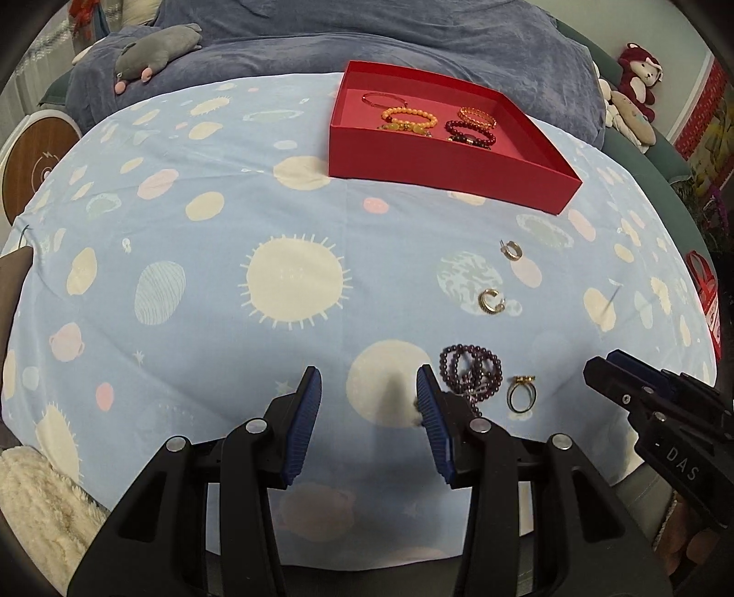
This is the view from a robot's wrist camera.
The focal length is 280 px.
The distance between the lens and the surface at (278, 211) is 19 cm.
Of the surface at (165, 137) and the surface at (393, 410), the more remote from the camera is the surface at (165, 137).
Measured from the camera, the surface at (214, 169) is 21 cm away.
The surface at (154, 229) is at a depth of 17 cm.
The distance separating the surface at (585, 338) and the surface at (214, 169) is roughly 35 cm.
Measured from the camera, the surface at (585, 338) is 17 cm away.
By my estimate, the surface at (487, 250) is 20 cm from the camera.
